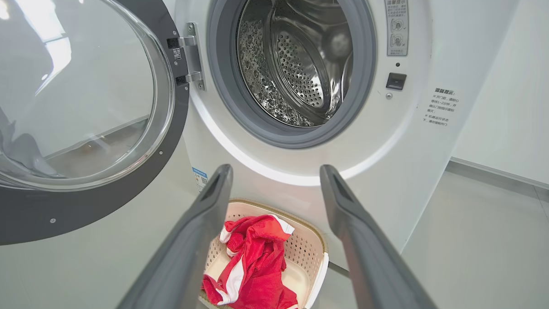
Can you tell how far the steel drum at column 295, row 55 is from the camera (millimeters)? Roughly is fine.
785
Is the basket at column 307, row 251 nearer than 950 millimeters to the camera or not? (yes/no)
Yes.
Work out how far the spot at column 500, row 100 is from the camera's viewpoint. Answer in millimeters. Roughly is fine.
715
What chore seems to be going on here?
Doing laundry
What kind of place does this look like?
It looks like a bright indoor laundry area with a smooth, pale floor.
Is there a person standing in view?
No, nobody is visible.
